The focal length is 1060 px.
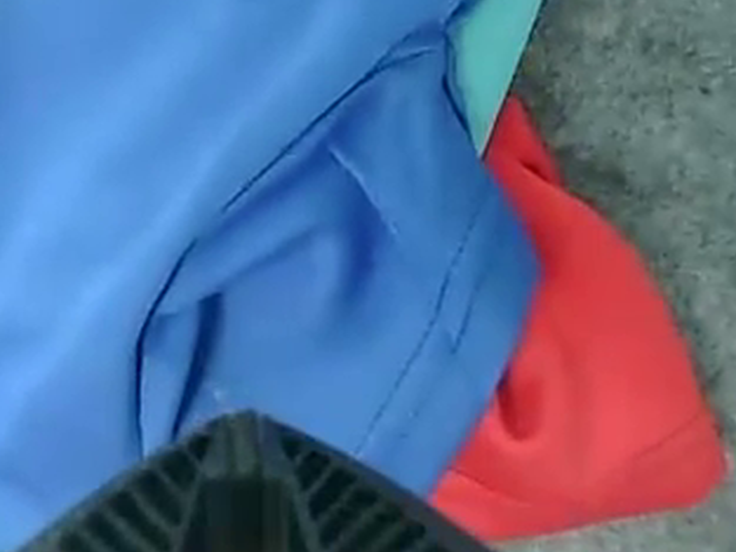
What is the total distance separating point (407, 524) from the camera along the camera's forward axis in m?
0.11

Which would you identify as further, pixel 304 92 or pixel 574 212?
pixel 574 212

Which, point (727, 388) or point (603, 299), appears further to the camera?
point (727, 388)

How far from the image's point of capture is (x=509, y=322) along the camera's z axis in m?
0.20

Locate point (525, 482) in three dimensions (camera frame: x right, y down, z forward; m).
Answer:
(0.033, 0.044, 0.228)

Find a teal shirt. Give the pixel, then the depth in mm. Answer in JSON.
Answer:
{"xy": [513, 38], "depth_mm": 218}

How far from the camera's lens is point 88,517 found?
0.11 metres

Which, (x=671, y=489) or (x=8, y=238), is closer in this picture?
(x=8, y=238)

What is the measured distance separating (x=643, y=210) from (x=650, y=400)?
49 millimetres

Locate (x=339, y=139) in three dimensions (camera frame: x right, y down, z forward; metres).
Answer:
(-0.005, -0.026, 0.200)

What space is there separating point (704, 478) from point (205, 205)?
0.429 ft

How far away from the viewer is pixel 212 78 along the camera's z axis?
202 mm

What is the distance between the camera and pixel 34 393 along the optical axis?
20.8cm

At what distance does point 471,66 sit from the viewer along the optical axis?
0.21 metres

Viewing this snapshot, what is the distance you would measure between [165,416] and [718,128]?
146 mm

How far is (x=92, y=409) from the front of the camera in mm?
205

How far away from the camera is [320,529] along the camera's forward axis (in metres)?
0.11

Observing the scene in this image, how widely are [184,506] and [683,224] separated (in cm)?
17.8
